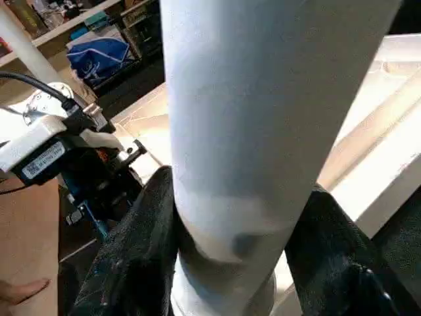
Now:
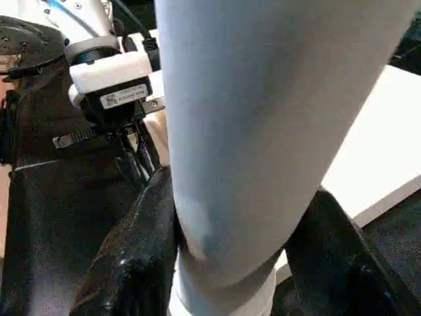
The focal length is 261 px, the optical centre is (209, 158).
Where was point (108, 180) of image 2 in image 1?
hidden
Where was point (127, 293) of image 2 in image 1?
on the gripper
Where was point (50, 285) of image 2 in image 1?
out of view
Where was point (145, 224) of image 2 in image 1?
on the gripper
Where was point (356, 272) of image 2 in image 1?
on the gripper
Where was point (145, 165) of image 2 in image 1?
hidden
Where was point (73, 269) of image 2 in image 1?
out of view
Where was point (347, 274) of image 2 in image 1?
on the gripper
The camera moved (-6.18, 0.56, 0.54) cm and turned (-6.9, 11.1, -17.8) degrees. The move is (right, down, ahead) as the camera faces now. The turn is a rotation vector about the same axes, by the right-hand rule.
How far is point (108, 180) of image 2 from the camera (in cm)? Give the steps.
In image 1: hidden, so can't triangulate
Estimated depth ≈ 29.2 cm
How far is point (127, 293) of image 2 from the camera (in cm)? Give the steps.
In image 1: it moves with the camera, so can't triangulate
Estimated depth ≈ 5.5 cm
